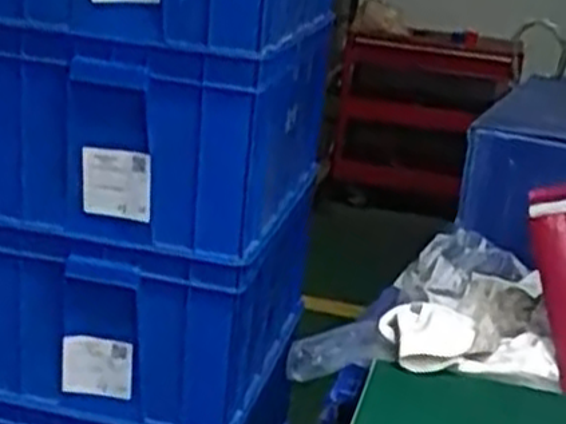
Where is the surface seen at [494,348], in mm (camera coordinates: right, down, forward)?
(256, 166, 1121)

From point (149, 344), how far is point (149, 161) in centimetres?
27.9

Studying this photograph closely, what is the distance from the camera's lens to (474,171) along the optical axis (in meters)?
1.54

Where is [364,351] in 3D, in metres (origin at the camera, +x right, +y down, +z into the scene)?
(0.099, 0.169, 1.134)

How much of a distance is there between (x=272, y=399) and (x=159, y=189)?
2.413 feet

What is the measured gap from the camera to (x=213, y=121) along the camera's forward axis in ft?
4.10

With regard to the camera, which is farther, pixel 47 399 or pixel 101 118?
pixel 47 399

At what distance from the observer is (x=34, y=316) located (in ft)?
4.54

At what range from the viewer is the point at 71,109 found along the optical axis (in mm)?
1272

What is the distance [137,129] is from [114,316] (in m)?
0.28

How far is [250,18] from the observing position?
4.047 feet

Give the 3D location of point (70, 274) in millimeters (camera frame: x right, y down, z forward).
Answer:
(-301, 89, 1343)

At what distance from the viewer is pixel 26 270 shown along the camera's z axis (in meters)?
1.36

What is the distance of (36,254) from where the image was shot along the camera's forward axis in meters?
1.35

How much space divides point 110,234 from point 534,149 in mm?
643

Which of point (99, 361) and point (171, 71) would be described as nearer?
point (171, 71)

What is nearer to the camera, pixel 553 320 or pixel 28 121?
pixel 553 320

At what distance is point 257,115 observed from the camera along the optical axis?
1281 millimetres

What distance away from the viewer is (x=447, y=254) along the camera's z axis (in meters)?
1.38

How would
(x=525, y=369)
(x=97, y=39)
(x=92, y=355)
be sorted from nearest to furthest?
(x=525, y=369)
(x=97, y=39)
(x=92, y=355)

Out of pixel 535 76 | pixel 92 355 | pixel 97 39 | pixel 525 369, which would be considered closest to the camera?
pixel 525 369

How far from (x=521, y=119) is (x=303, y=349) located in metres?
0.51

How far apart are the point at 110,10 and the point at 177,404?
570 mm
